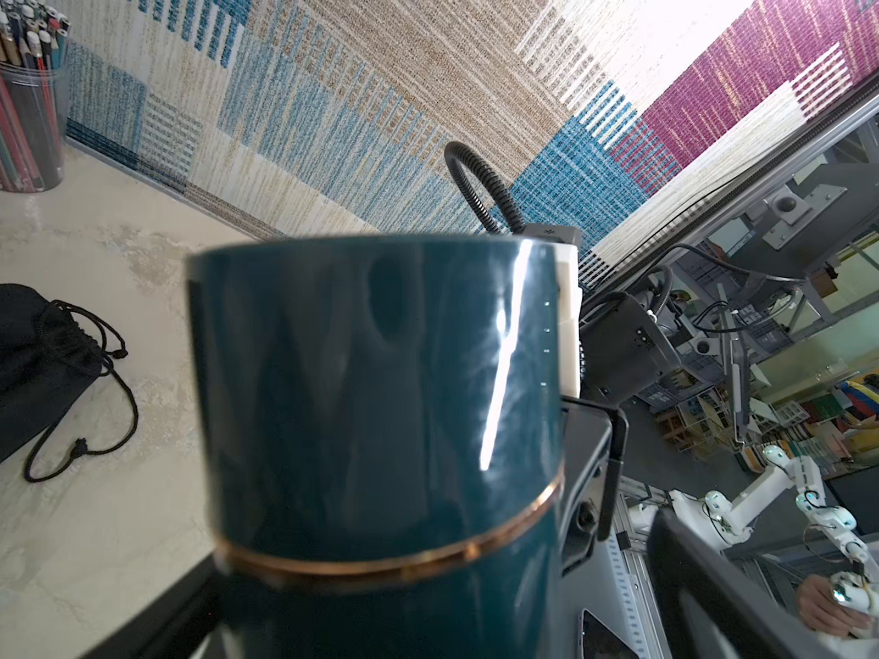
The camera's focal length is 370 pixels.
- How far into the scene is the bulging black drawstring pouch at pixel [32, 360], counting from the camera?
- about 307 millimetres
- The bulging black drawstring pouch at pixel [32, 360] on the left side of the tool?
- yes
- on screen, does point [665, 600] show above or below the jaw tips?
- below
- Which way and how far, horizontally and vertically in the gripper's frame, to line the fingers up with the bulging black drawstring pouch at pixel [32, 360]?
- left by 365 millimetres and down by 79 millimetres
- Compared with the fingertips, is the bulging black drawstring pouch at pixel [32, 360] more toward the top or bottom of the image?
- top
